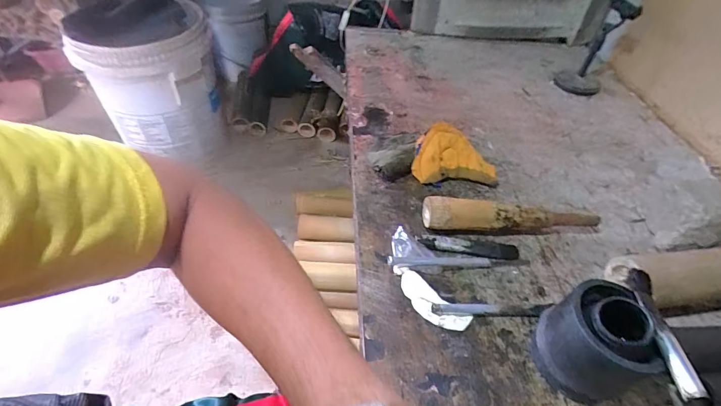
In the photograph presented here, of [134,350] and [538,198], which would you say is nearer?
[538,198]

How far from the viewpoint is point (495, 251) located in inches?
22.07

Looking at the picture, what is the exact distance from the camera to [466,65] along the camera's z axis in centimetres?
97.6

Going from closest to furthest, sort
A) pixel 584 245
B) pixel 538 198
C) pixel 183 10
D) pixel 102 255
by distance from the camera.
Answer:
pixel 102 255, pixel 584 245, pixel 538 198, pixel 183 10

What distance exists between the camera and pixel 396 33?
1.082 m

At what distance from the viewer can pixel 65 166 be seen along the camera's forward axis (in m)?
0.209

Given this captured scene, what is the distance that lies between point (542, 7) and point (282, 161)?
40.20 inches

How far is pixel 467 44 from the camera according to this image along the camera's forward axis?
3.329 feet

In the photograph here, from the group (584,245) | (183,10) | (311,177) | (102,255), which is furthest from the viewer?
(311,177)

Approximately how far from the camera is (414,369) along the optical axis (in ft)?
1.441

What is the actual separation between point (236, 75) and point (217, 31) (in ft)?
0.778

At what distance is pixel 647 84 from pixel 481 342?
33.45 inches

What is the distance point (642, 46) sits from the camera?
994 millimetres

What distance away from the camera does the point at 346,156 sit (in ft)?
4.855

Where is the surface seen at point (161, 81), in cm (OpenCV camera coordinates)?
(-54.3, -33.3, 103.2)

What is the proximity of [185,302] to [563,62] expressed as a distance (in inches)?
48.53

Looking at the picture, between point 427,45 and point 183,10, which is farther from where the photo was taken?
point 183,10

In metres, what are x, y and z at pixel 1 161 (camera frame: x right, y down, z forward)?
(-0.174, -0.020, 0.183)

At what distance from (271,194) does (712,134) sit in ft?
3.713

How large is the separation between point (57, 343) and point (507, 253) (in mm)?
1075

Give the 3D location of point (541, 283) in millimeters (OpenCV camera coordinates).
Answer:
(259, 116, 543)

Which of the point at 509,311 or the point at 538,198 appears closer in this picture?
the point at 509,311

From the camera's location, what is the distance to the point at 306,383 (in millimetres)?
239
